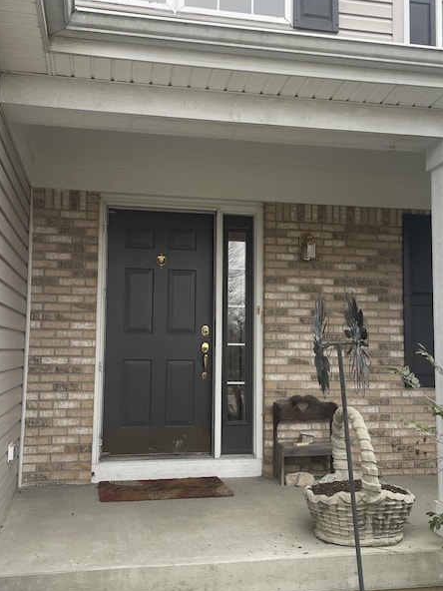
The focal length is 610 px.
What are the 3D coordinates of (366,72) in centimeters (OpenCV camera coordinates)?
(71, -110, 295)

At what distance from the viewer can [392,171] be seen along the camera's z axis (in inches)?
185

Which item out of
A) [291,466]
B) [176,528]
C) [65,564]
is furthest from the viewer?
[291,466]

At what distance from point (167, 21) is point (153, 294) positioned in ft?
7.24

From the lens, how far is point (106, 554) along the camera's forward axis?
9.34 ft

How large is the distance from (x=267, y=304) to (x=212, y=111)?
1.82m

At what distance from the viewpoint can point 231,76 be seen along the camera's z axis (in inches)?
114

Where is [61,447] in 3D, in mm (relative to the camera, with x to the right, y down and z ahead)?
(-1096, 1041, 4200)

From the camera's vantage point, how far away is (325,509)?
9.83ft

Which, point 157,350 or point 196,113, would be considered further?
point 157,350

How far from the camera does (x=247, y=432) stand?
453 centimetres

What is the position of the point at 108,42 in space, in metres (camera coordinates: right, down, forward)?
(-0.50, -1.13, 2.69)

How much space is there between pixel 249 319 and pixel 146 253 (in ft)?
3.04

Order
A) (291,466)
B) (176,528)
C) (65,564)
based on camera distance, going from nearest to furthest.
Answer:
(65,564) → (176,528) → (291,466)

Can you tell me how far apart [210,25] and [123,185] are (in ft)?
5.90

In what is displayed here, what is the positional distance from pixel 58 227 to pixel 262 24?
1934 millimetres

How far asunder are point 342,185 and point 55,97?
2464 millimetres

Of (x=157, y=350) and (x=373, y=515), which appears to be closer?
(x=373, y=515)

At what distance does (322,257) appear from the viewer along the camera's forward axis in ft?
15.2

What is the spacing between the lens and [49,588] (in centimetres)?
263

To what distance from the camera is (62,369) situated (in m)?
4.23

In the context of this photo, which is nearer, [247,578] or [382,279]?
[247,578]

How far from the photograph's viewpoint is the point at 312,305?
4.59 meters
